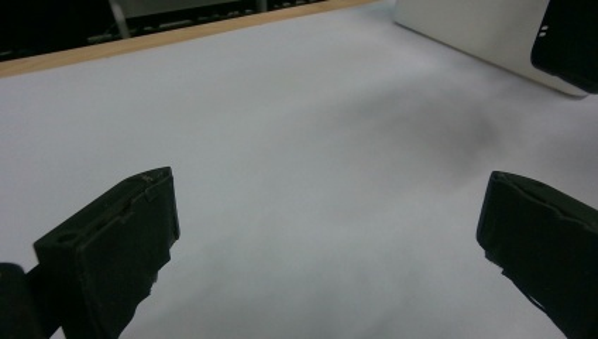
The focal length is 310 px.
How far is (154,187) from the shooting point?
0.077m

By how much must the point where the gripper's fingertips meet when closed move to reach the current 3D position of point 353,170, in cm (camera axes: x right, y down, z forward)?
(3.1, -0.2, 11.7)

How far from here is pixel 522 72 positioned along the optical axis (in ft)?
1.118

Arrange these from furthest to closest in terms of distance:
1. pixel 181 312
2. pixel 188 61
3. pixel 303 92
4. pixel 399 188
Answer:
1. pixel 188 61
2. pixel 303 92
3. pixel 399 188
4. pixel 181 312

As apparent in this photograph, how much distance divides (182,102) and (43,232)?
0.151m

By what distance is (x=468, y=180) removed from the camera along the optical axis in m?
0.226

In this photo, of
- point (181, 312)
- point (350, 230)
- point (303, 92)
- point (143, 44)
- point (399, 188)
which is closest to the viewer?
point (181, 312)

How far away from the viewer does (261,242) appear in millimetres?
182

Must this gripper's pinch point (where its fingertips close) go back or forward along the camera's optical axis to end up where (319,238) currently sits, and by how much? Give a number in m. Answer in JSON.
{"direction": "forward", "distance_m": 0.074}

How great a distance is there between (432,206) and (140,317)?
184mm

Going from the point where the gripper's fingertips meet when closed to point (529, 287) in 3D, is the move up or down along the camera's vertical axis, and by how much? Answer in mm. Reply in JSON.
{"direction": "down", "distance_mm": 27}

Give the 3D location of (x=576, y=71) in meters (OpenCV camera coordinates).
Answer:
(0.178, -0.063, 0.195)

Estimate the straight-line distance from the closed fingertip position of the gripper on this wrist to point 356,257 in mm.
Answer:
85

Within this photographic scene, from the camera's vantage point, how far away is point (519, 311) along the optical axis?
159 millimetres

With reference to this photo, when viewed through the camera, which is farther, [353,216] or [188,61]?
[188,61]

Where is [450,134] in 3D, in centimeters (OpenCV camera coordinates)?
(13.1, -3.0, 26.4)

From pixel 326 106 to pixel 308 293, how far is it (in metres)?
0.178

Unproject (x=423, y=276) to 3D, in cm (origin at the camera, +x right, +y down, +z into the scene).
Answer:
(7.0, 5.9, 17.0)

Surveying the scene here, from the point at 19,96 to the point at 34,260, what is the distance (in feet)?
0.651

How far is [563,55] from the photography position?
0.200m

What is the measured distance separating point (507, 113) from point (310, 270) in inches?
9.96

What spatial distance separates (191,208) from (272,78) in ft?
0.589

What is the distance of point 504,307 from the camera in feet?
0.525

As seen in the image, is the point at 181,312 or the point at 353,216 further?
the point at 353,216

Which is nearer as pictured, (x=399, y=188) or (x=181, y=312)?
(x=181, y=312)

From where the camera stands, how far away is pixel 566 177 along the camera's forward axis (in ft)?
0.764

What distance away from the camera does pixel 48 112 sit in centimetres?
26.7
